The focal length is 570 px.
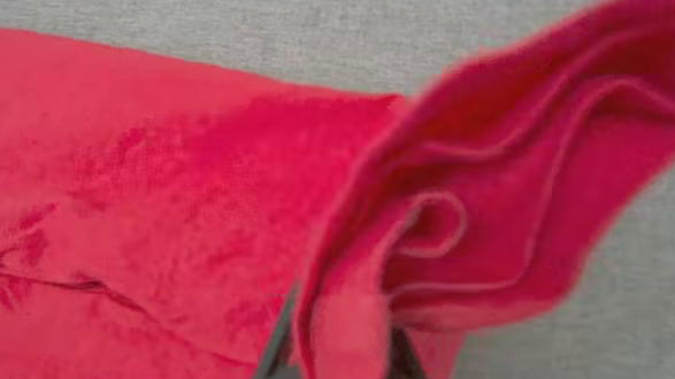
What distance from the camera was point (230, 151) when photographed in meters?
0.196

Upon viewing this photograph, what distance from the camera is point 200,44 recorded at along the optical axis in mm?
225

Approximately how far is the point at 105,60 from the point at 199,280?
9.5 cm

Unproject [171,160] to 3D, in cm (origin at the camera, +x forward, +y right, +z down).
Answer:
(19.9, -5.8, -1.0)

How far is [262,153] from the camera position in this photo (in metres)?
0.195

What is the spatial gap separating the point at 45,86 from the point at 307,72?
99 mm

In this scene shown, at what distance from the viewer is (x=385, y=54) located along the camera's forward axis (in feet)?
0.693

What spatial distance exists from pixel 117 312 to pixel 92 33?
0.116 metres

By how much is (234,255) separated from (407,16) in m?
0.107

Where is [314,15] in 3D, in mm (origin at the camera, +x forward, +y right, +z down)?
(221, -9, -65)

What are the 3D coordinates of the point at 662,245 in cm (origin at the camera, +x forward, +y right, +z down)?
(17.8, 10.3, 1.8)

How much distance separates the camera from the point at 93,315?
0.198 metres

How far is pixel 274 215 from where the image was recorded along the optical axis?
0.189 m

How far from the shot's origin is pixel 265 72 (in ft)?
0.712

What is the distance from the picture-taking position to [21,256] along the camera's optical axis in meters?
0.201

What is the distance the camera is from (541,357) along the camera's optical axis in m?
0.176

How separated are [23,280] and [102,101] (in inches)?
2.88
